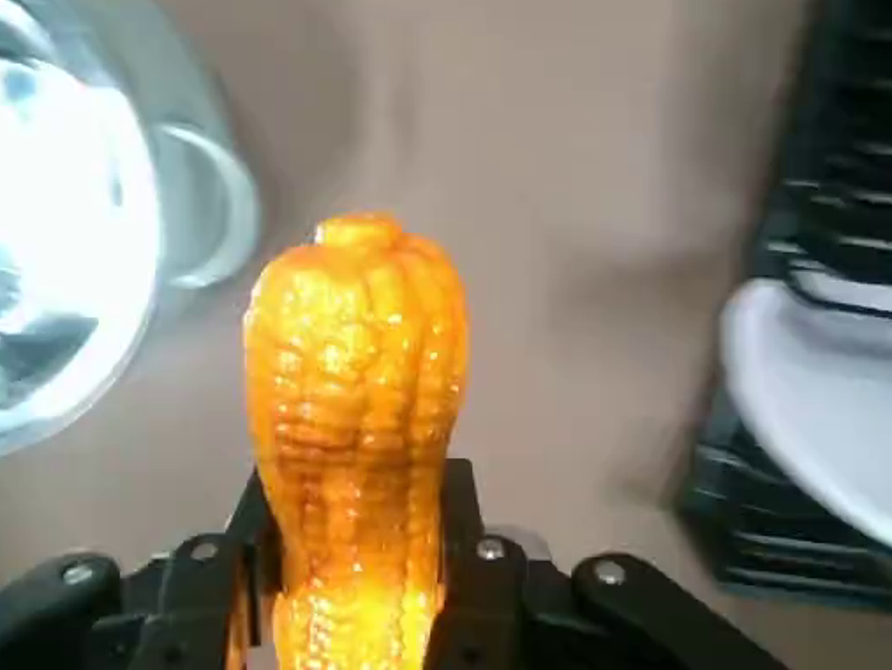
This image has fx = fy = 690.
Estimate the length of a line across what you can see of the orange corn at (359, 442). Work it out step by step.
Physical span ≈ 3.6 cm
Edges: (254, 442), (446, 442)
Span in the image = 446 - 254 = 192 px
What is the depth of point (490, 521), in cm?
47.4
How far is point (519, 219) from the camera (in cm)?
42.3
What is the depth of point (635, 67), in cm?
40.0
